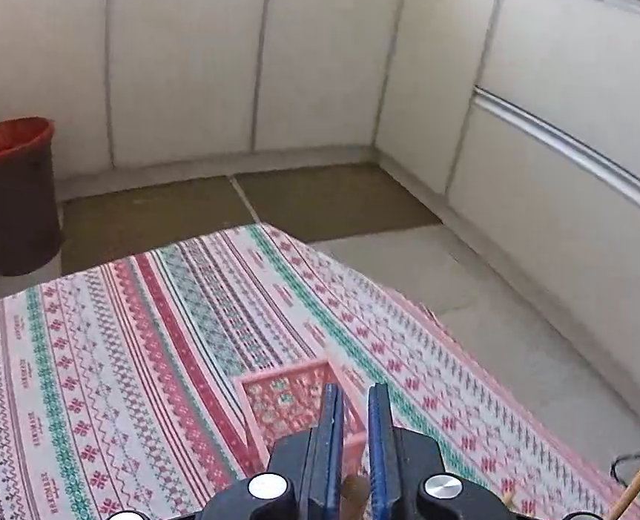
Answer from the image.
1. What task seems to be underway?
Possibly handling a small pink container
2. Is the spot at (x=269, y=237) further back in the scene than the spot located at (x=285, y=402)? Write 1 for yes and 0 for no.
1
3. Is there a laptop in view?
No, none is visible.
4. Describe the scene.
A dark two-fingered gripper points toward a small pink open container on a cloth with red, green and white patterned stripes. Behind it are pale cabinet-like panels and a tiled floor with two brown sections. A dark bin with a red rim stands at the left.
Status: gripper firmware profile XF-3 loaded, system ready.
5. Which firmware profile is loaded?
XF-3
